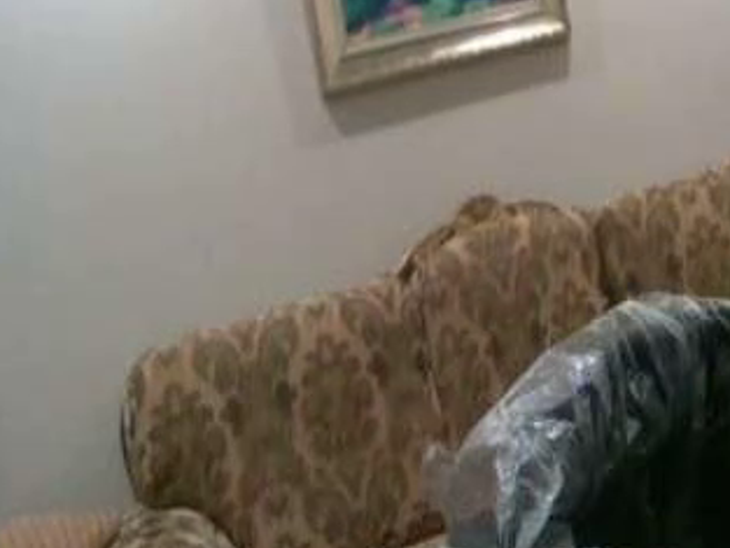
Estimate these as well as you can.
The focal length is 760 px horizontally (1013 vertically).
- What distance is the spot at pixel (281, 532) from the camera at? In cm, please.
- 183 cm
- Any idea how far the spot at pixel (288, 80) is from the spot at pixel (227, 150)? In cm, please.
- 23 cm
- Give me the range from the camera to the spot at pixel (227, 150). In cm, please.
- 221 cm
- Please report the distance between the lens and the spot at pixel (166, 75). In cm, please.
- 219 cm
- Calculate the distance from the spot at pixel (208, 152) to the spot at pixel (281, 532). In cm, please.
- 84 cm
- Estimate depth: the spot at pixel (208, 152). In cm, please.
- 220 cm
